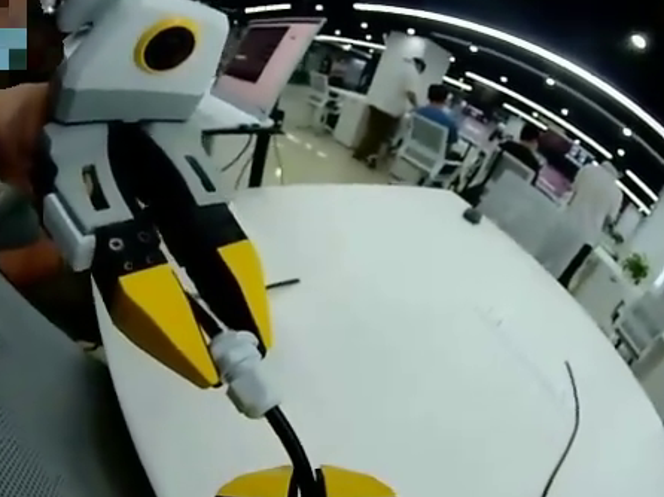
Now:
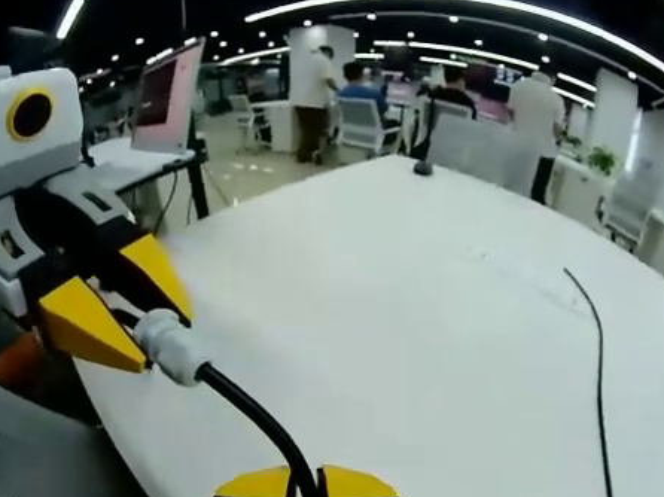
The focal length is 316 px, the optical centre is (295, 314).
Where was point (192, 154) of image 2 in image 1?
[271, 123]
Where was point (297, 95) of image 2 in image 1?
[375, 95]
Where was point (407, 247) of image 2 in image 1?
[436, 288]
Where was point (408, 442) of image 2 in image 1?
[384, 468]
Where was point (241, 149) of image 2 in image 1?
[304, 125]
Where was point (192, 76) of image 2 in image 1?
[300, 50]
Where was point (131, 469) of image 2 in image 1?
[126, 412]
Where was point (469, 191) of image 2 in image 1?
[507, 253]
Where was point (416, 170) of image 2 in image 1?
[465, 215]
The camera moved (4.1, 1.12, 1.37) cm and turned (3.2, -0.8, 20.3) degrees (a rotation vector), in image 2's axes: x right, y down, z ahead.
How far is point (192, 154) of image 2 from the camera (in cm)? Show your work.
In image 1: (271, 123)
Lens distortion: too large to triangulate
Estimated depth: about 52.7 cm
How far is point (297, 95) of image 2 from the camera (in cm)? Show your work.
In image 1: (375, 95)
Lens distortion: too large to triangulate
Estimated depth: about 294.6 cm
